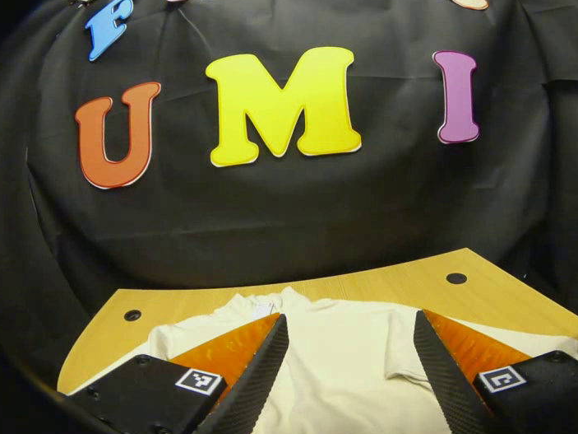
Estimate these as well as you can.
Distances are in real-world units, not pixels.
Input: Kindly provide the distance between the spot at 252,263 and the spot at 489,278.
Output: 585 millimetres.
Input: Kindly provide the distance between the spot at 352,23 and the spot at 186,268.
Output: 804 millimetres.
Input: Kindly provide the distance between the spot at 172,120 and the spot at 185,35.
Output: 251 millimetres.
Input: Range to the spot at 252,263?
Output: 647 millimetres.
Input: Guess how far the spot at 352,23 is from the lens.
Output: 460 millimetres.
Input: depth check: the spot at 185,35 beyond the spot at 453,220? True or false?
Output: False.
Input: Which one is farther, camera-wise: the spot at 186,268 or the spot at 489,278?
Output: The spot at 186,268.
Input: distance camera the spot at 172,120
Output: 533 millimetres.
